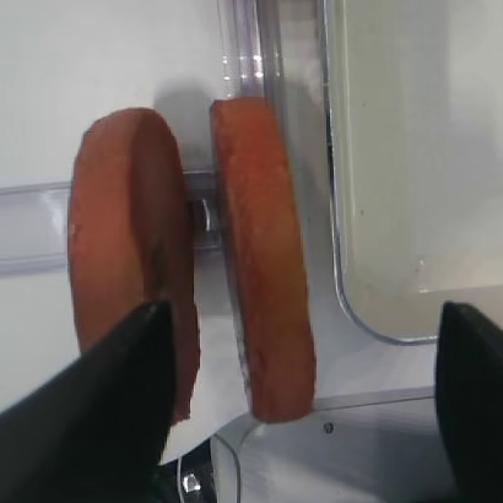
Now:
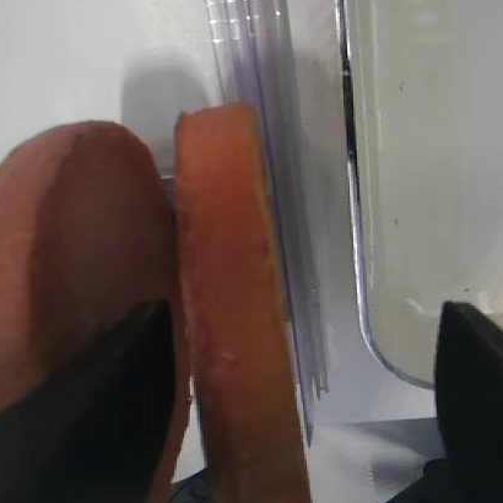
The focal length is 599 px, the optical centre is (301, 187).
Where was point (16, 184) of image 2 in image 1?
[111, 132]
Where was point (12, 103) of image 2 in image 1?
[66, 112]
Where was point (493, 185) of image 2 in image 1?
[434, 184]
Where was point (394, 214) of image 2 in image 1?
[359, 206]
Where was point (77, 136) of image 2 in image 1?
[143, 111]
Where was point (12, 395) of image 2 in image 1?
[117, 256]
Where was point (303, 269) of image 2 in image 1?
hidden
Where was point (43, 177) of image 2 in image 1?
[129, 129]
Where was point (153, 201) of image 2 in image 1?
[180, 180]
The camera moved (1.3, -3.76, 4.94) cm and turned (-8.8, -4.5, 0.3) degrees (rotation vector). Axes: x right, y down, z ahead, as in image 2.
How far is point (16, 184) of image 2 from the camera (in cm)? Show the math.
In image 1: (111, 132)
Lens distortion: small
Corrected for the turn = (111, 132) rotated by (8.8, 4.5, -0.3) degrees = (157, 40)
Disparity in y = 40 − 184 = -144 px
Pixels from centre = 40 − 187 = -147 px
Depth = (focal length × move down − pixels from centre × move ahead) ÷ disparity = (599 × (-3.76) − (-147) × 4.94) ÷ (-144) = (-2252.24 − (-726.18)) ÷ (-144) = -1526.06 ÷ (-144) = 10.6 cm
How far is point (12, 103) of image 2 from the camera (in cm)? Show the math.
In image 1: (66, 112)
Lens distortion: small
Corrected for the turn = (66, 112) rotated by (8.8, 4.5, -0.3) degrees = (112, 21)
Disparity in x = 112 − 12 = 100 px
Pixels from centre = 112 − 301 = -189 px
Depth = (focal length × move right − pixels from centre × move ahead) ÷ disparity = (599 × 1.3 − (-189) × 4.94) ÷ 100 = (778.7 − (-933.66)) ÷ 100 = 1712.36 ÷ 100 = 17.1 cm
